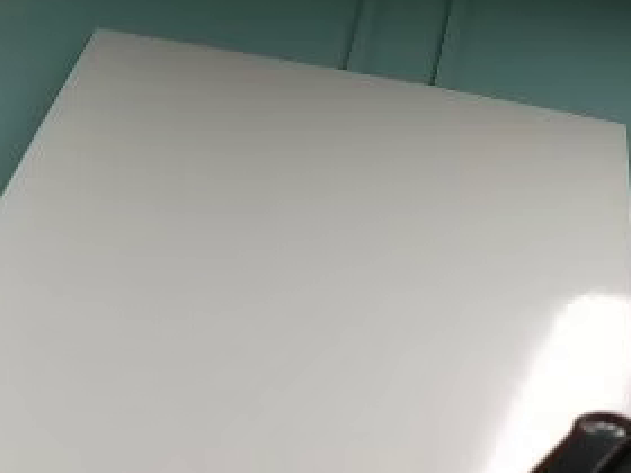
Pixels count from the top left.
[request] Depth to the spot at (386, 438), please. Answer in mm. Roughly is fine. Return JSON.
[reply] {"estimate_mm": 1055}
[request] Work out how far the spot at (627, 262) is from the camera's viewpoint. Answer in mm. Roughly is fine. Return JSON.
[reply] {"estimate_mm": 1218}
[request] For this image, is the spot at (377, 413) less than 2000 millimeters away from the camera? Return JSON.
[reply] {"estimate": true}
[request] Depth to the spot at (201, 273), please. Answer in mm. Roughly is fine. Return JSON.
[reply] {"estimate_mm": 1146}
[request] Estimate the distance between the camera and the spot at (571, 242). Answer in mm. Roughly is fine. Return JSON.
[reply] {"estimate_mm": 1225}
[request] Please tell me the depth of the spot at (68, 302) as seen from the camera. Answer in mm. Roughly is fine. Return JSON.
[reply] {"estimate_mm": 1108}
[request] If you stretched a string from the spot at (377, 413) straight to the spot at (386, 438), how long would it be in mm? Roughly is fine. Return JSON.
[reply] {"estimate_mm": 31}
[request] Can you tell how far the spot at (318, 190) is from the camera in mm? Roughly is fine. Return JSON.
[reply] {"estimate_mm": 1229}
